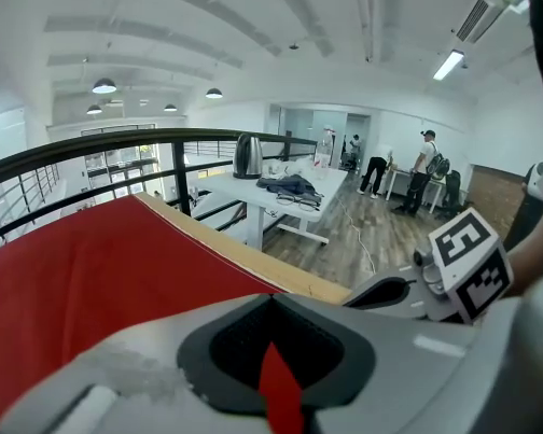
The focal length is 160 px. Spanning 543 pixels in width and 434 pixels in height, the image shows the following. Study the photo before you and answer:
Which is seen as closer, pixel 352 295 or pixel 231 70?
pixel 352 295

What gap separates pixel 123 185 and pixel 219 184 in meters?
0.47

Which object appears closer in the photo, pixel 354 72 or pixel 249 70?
pixel 354 72

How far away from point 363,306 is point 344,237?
192.2cm

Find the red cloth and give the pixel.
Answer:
(78, 275)

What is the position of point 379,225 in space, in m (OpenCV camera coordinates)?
(1.703, 0.142, 2.317)

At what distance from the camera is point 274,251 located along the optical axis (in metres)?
1.58

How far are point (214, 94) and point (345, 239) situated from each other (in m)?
5.05

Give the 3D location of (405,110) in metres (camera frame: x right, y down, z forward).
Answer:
(3.458, -2.703, 3.036)

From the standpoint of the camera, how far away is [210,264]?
276 mm

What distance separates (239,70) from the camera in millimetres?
4398

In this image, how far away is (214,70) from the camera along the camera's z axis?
437.3cm

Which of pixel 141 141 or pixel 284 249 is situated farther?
pixel 284 249

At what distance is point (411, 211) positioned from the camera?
290.8cm

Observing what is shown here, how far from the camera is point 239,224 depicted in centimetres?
153.5

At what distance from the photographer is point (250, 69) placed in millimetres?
4264

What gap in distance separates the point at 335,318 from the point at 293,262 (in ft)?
4.78

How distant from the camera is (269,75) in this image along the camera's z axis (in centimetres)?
416.2
